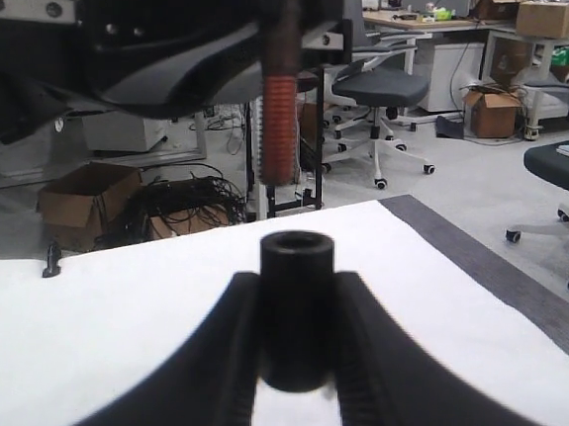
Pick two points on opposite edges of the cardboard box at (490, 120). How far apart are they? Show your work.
True size ≈ 29.4 cm
Opposite edges: (489, 137), (493, 94)
Apparent size = √((493 − 489)² + (137 − 94)²) = 43 px
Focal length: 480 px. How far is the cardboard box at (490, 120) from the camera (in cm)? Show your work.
Distance from the camera = focal length × true size ÷ apparent size = 480 × 29.4 ÷ 43 = 328.2 cm
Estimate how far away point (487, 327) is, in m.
0.565
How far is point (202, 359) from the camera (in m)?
0.079
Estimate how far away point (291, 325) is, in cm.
10.6
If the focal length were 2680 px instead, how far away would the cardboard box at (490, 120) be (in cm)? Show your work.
Distance from the camera = focal length × true size ÷ apparent size = 2680 × 29.4 ÷ 43 = 1832.4 cm
